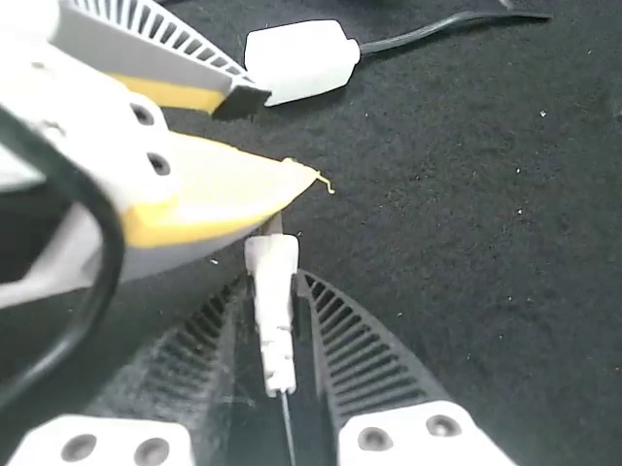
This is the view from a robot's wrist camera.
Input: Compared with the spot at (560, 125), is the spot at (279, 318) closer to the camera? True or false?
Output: True
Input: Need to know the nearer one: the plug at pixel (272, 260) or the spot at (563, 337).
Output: The plug at pixel (272, 260)
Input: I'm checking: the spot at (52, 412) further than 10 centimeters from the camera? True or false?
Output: True
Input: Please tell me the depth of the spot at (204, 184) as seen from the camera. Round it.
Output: Approx. 9 centimeters
